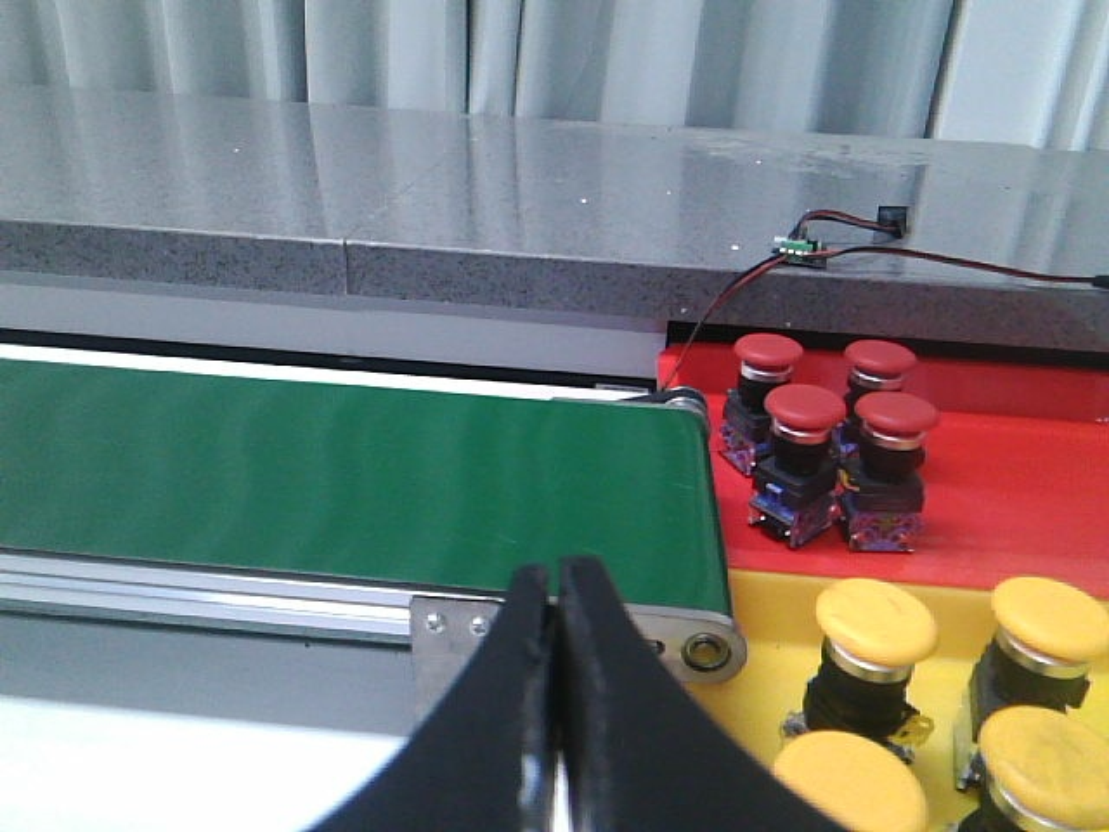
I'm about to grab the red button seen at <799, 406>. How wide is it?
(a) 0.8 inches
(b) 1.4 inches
(b)
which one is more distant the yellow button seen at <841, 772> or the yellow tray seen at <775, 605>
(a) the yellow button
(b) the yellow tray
(b)
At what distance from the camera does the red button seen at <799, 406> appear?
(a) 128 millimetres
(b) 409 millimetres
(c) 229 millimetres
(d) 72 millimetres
(b)
